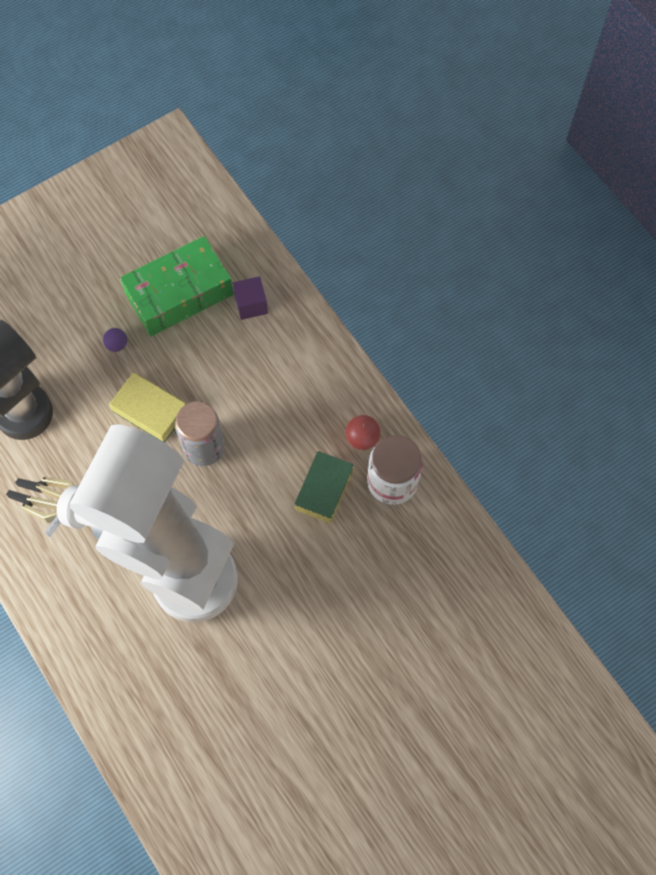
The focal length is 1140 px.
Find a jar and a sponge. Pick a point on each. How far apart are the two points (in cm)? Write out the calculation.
Jar: pixel (395, 470), depth ≈ 182.4 cm
Sponge: pixel (147, 407), depth ≈ 195.6 cm
Offset across the image ≈ 43.0 cm
Depth offset = 195.6 - 182.4 = 13.2 cm
Distance = √(offset across the image² + depth offset²) = √(43.0² + 13.2²) = 45.0 cm
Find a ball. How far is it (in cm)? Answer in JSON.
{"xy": [114, 339], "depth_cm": 198.9}
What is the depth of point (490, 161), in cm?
311.4
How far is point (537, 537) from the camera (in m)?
2.73
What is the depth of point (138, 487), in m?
1.42
